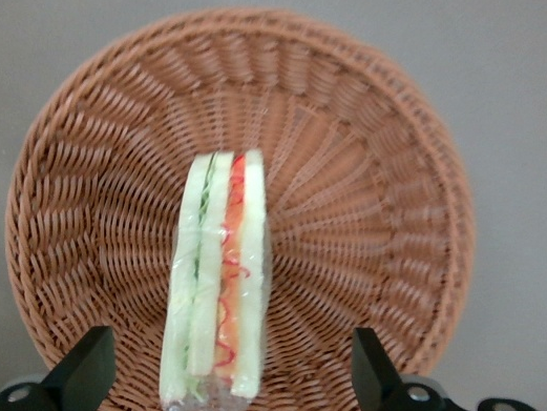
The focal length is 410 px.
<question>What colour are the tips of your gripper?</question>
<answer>My gripper tips are black.</answer>
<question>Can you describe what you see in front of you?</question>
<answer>I'm looking down at a round woven basket on a plain grey surface, with a wrapped sandwich lying in it. The two dark fingers of my gripper show at the bottom edge of the view.</answer>
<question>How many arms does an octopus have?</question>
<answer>Eight arms.</answer>
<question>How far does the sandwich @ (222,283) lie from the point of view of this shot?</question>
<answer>210 mm</answer>
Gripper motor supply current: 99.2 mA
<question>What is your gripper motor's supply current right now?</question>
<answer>99.2 mA</answer>
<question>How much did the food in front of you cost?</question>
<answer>I can't tell its price from the photo.</answer>
